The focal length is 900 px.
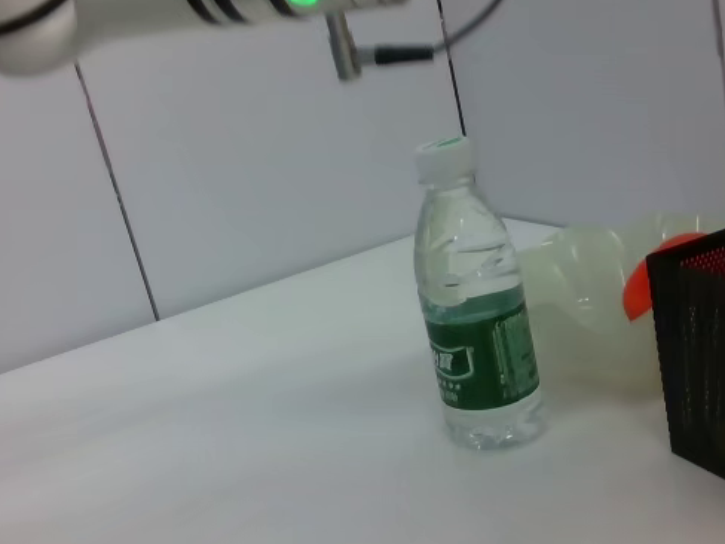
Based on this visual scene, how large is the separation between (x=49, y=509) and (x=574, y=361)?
36.0 cm

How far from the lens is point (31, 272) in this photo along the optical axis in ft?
2.951

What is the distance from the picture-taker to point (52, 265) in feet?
2.973

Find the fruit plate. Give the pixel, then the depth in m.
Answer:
[586, 281], 0.694 m

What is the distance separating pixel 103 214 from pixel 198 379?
0.821ft

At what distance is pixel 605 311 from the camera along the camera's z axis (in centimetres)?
67.0

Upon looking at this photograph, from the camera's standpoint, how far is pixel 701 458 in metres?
0.462

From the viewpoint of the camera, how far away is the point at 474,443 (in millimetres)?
532

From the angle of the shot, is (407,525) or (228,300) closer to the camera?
(407,525)

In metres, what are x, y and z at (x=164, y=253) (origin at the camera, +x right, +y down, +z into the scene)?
(-0.208, -0.019, 0.949)

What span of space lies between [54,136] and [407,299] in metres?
0.378

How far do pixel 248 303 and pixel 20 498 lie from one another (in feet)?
1.194

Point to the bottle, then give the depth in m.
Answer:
(474, 317), 0.504 m

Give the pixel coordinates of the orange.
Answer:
(641,287)

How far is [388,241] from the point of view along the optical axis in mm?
1054

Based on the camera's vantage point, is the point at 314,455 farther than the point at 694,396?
Yes

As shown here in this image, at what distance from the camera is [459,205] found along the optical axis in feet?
1.637

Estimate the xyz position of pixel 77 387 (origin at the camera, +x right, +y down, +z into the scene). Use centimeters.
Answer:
(-25.3, 10.3, 80.6)

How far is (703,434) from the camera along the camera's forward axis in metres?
0.454
